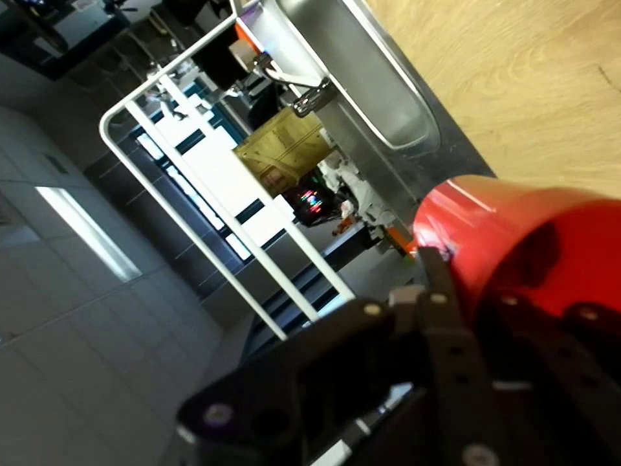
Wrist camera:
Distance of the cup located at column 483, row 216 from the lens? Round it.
0.15 metres
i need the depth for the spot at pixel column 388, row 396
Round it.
0.12 metres
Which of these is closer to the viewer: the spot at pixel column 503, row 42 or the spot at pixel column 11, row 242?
the spot at pixel column 503, row 42
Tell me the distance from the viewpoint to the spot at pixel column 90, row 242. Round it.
4.61 metres
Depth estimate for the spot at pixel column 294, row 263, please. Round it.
5.87 metres
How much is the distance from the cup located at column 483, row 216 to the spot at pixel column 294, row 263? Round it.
5.74 metres
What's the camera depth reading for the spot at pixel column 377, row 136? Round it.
1.04 metres
